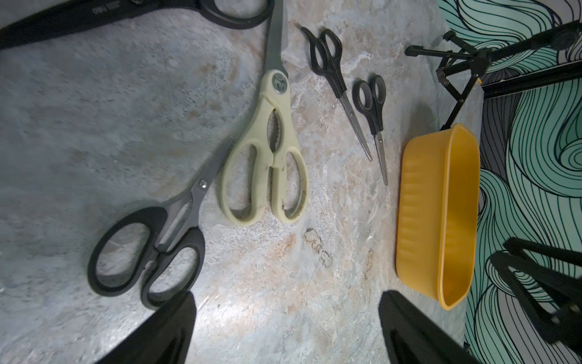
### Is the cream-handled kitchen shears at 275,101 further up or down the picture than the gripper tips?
The cream-handled kitchen shears at 275,101 is further up in the picture.

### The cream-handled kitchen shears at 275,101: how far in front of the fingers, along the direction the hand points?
Something like 116 millimeters.

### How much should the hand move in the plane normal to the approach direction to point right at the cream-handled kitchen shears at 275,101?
Move the gripper 10 millimeters to the left and 70 millimeters up.

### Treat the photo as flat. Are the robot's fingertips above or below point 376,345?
The robot's fingertips appear above point 376,345 in the photo.

